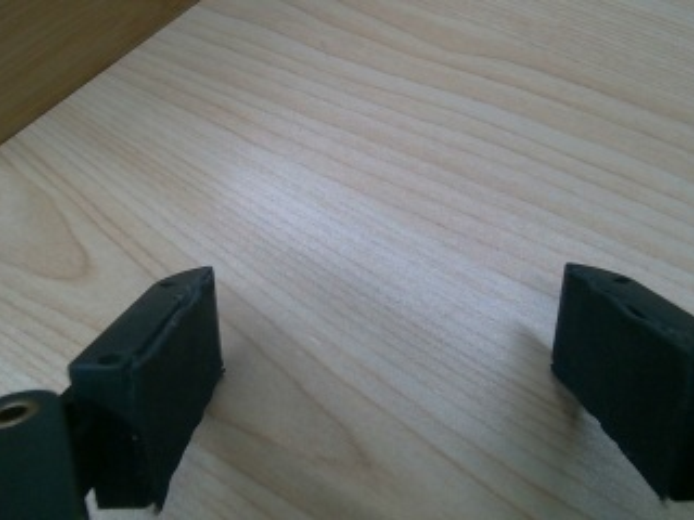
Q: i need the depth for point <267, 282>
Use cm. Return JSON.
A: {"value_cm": 11.2}
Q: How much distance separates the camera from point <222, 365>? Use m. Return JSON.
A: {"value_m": 0.099}
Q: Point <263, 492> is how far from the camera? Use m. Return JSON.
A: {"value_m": 0.089}
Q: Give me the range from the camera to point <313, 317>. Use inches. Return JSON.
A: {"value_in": 4.2}
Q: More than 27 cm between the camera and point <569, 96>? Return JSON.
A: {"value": false}
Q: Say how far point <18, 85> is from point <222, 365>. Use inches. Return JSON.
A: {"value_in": 4.0}
